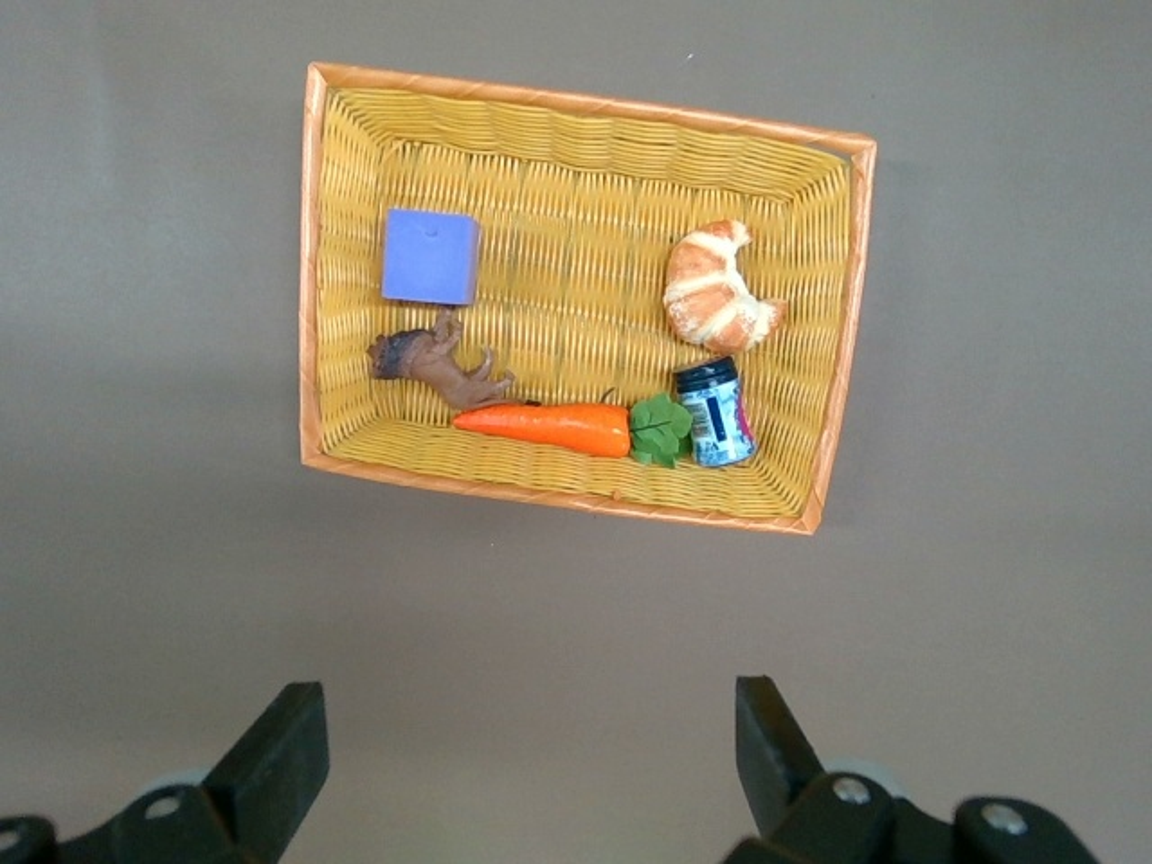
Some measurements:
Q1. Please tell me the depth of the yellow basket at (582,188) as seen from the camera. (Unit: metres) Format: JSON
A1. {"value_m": 0.54}

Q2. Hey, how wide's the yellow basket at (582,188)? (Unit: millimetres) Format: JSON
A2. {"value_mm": 394}

